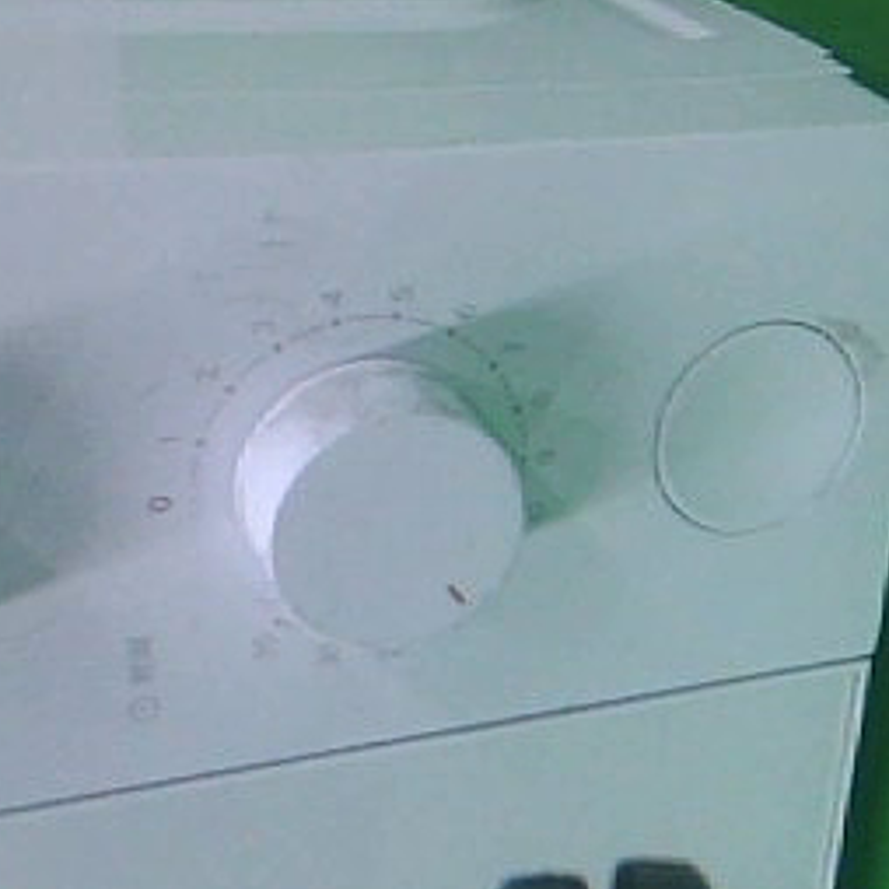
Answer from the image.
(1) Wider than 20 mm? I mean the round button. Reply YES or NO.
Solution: YES.
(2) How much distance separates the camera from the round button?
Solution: 256 mm.
